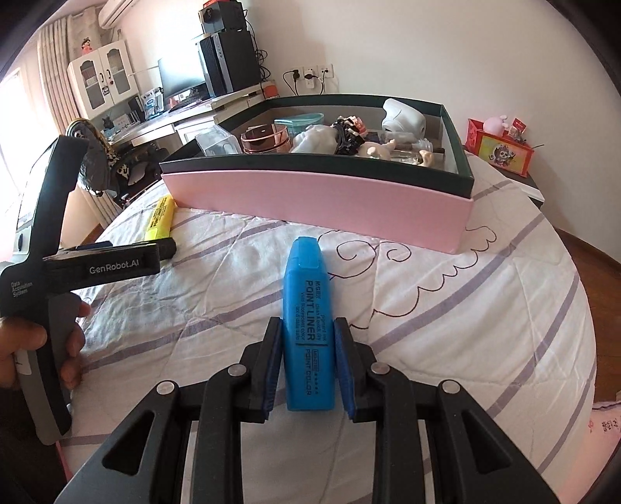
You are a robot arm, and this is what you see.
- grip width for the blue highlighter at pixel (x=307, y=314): 2.4 cm
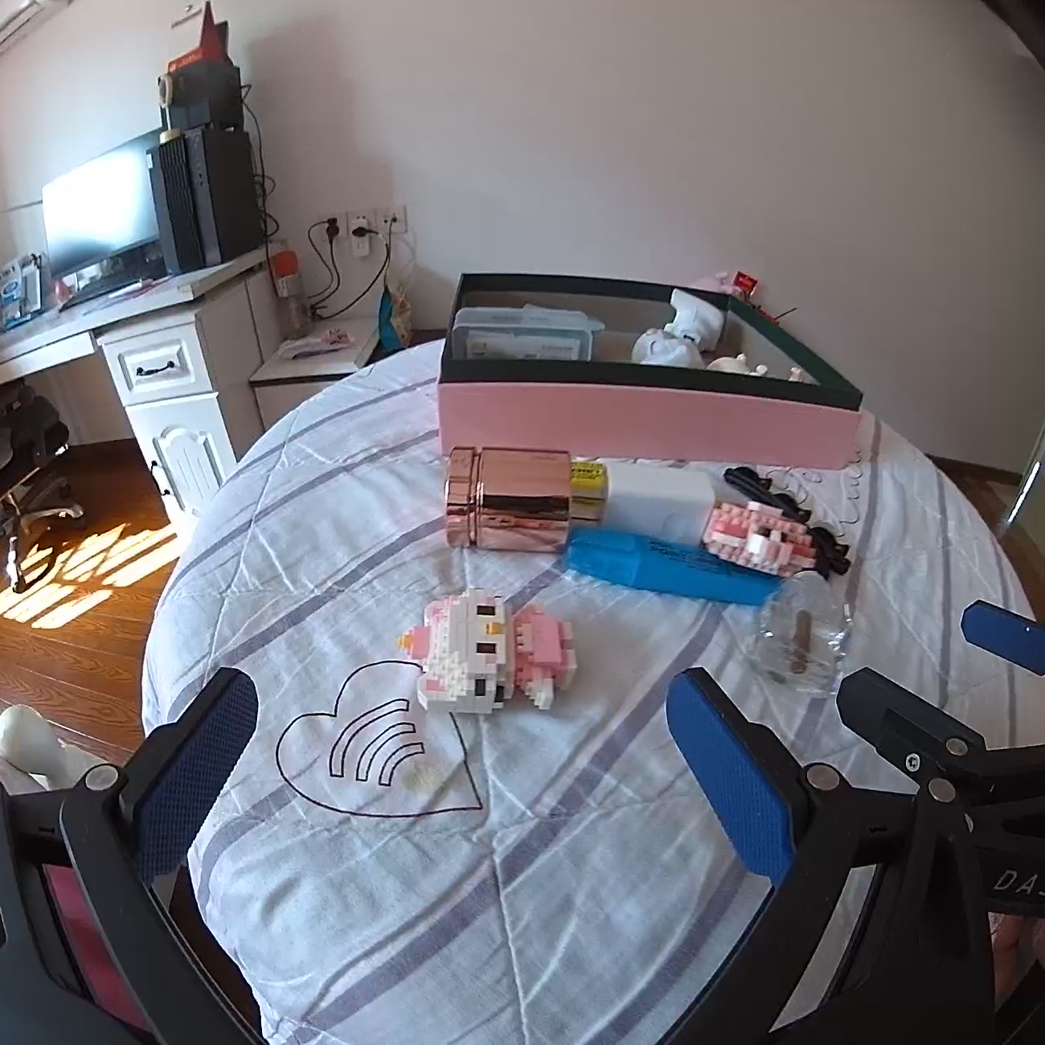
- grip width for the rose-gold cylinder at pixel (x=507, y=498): 5.0 cm
